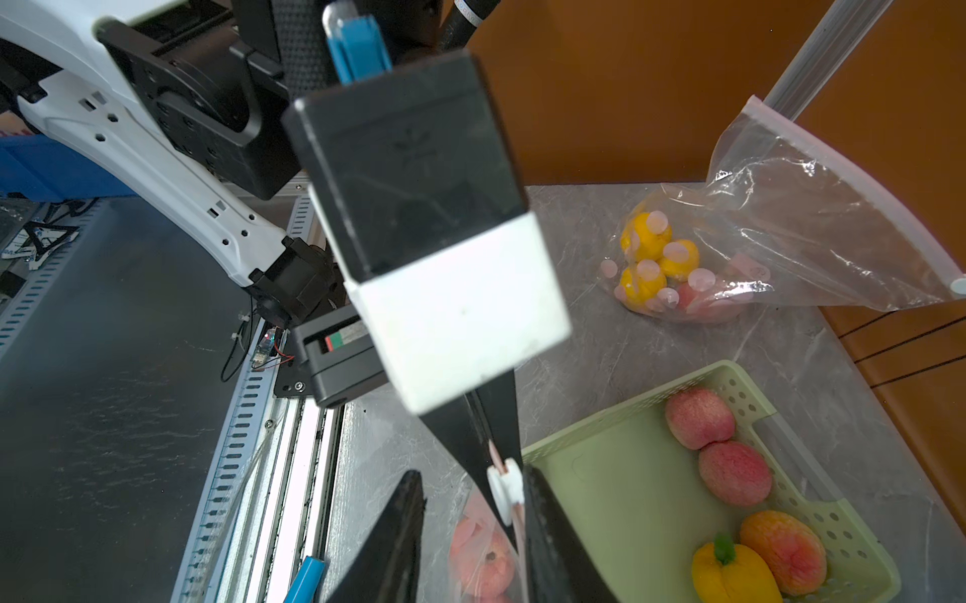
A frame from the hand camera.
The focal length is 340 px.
Would someone who claims the bag located at 790,231 lies left of the image centre be mistaken? yes
Suppose the image is cut down the middle and the two halves trade places. Would the yellow fruit located at 732,576 then sit in the right-hand half? no
